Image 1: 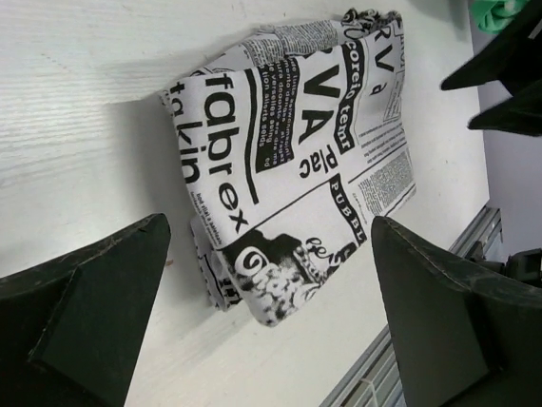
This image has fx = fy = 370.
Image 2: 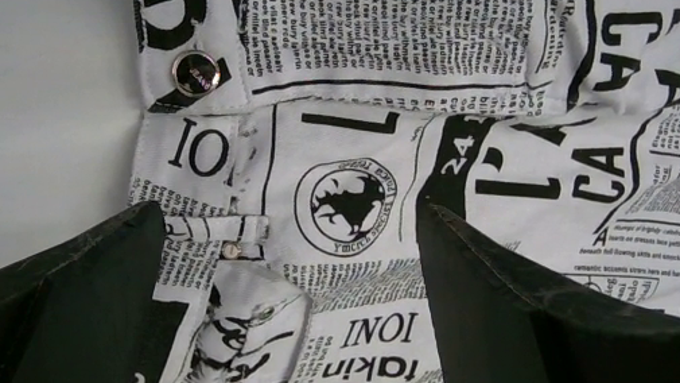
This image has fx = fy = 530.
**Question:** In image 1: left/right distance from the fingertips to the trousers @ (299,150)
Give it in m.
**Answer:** About 0.018 meters to the right, I think.

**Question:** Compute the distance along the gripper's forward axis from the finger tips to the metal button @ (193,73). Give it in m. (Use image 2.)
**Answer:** Around 0.067 meters to go.

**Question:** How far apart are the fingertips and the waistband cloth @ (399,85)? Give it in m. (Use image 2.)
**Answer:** Estimated at 0.090 meters.

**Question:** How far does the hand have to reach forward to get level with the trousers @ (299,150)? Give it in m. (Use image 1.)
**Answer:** Around 0.127 meters to go.

